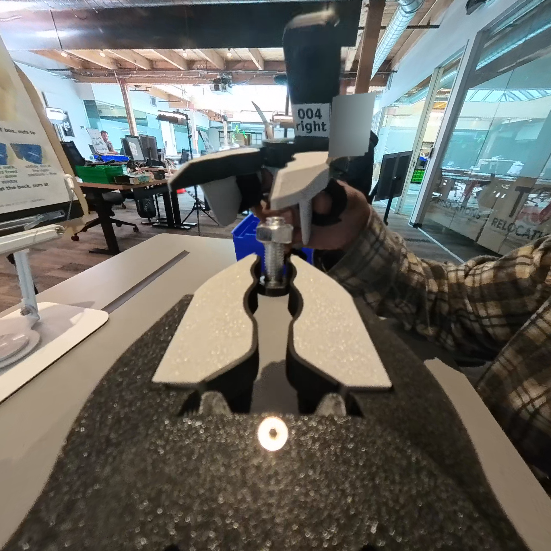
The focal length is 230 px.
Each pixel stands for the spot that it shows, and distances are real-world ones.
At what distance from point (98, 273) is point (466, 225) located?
380.4 centimetres

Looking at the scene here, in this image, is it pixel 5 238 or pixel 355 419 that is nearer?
pixel 355 419

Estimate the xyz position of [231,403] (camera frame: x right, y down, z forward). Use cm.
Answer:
(-5.2, 15.2, 27.4)

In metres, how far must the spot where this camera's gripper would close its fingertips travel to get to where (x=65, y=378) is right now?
0.34

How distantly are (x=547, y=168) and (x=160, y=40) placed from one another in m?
5.10

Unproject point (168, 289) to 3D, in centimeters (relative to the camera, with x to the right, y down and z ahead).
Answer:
(-22.9, 2.9, 49.6)

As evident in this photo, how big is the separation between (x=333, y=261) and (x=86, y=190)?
2616mm

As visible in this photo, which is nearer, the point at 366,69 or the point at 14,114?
the point at 14,114

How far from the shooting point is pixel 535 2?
214.8 centimetres

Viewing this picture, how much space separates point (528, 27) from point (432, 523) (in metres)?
4.05

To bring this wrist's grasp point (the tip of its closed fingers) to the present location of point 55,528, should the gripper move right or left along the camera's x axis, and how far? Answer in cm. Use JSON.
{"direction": "left", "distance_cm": 3.5}

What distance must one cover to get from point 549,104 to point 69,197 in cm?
360.7

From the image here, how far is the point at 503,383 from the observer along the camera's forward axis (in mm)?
286

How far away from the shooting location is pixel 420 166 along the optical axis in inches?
172.76

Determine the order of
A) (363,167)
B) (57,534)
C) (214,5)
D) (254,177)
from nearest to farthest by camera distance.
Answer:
(57,534), (254,177), (363,167), (214,5)

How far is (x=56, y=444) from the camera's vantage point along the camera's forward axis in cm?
23.0

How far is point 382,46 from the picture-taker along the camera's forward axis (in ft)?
12.62

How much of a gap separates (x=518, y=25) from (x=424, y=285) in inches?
156.62

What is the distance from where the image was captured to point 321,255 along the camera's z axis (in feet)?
1.08

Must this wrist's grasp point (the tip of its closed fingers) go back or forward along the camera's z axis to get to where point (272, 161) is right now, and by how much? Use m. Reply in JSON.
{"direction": "forward", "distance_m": 0.066}

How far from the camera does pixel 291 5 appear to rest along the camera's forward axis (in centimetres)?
299.4

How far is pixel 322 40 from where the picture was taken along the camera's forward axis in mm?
172

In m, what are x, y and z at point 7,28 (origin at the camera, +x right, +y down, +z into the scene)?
(-4.347, -4.007, 3.751)

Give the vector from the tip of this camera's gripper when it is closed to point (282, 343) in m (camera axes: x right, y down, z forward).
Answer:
(0.011, 0.118, 0.223)

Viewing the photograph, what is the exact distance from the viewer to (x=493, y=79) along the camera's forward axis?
260.1 cm

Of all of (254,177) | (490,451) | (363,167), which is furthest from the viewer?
(363,167)

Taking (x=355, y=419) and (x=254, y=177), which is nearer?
(x=355, y=419)
